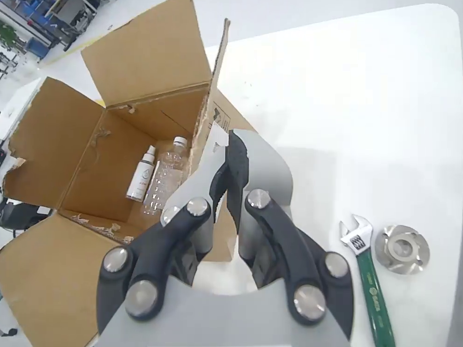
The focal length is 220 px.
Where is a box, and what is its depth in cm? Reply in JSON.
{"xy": [81, 133], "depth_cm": 44.2}
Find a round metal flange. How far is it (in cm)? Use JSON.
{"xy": [402, 248], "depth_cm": 24.2}
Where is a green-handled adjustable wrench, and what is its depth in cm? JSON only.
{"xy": [367, 281], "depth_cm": 25.3}
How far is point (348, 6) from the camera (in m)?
1.25
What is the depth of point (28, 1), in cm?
495.7
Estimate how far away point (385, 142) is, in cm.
31.1
